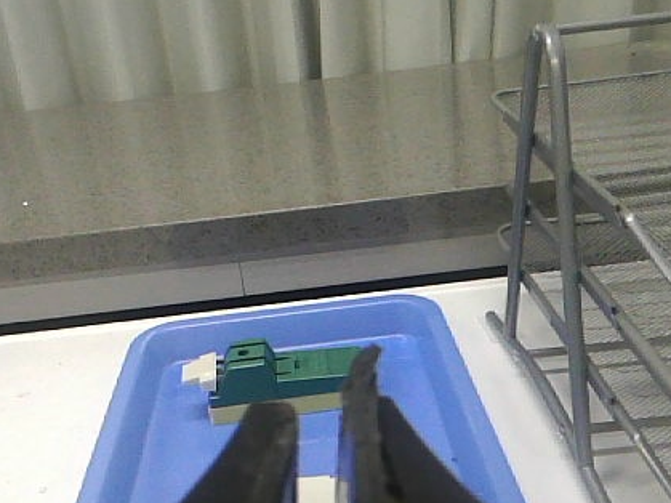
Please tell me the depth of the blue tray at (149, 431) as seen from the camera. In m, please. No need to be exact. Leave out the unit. 0.57
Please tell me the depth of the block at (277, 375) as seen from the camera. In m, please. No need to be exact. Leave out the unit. 0.57
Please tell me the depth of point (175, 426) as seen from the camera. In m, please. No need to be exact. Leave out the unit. 0.58
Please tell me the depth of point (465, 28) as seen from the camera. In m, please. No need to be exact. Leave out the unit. 1.18
